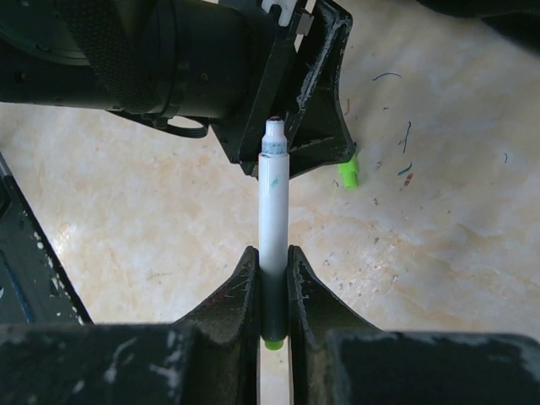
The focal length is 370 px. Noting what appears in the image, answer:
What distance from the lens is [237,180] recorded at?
1.092 ft

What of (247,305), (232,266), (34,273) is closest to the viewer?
(247,305)

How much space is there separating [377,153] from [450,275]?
10.1 centimetres

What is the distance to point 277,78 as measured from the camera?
0.566 feet

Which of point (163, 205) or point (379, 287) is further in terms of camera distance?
point (163, 205)

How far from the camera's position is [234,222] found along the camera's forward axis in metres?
0.326

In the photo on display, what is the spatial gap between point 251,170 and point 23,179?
44.5 centimetres

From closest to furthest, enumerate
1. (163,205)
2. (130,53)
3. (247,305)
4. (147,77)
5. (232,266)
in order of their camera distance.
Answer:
(247,305), (130,53), (147,77), (232,266), (163,205)

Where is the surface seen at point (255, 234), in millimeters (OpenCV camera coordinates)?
(-12, 28, 313)

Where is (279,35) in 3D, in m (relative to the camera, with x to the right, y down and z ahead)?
(0.004, -0.073, 0.160)

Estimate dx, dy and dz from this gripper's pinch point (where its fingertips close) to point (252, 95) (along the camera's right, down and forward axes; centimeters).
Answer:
(-1.2, -7.4, 3.1)

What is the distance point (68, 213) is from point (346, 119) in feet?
1.139

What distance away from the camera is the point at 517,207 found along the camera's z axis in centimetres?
22.2

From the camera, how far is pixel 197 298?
1.083 ft

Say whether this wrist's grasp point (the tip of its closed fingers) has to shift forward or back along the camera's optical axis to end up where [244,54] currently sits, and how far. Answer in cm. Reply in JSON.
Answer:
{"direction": "forward", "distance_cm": 2.6}

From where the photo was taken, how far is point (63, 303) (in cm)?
41.6

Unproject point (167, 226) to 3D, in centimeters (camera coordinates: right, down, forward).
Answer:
(-10.0, 2.4, 36.4)

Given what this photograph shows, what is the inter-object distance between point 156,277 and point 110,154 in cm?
16.3

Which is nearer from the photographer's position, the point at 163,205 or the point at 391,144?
the point at 391,144

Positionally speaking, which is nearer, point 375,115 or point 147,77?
point 147,77

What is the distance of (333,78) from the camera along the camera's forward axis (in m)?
0.189

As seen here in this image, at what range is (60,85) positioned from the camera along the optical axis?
0.150 meters

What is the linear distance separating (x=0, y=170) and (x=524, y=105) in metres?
0.633

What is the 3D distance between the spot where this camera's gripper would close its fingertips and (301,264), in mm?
30

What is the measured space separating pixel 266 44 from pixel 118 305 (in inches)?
12.32

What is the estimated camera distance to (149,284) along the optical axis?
36.1cm

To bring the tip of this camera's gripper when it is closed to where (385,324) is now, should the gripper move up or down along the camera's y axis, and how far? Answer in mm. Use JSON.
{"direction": "down", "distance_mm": 63}
